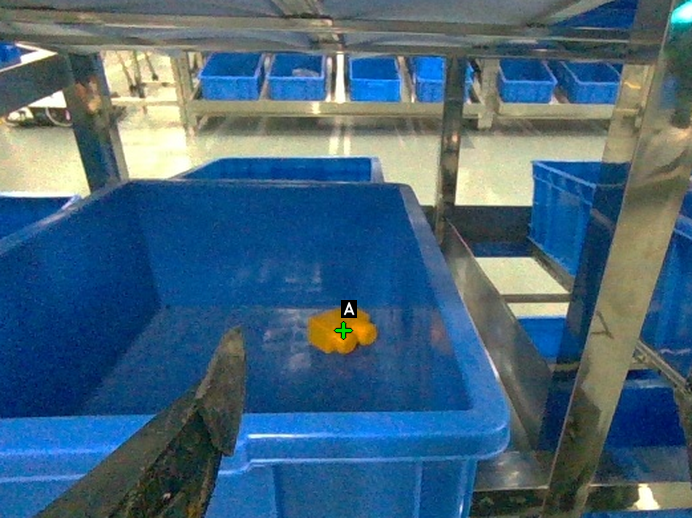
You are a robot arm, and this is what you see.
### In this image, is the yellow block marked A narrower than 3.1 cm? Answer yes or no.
no

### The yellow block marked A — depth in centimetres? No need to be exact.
61

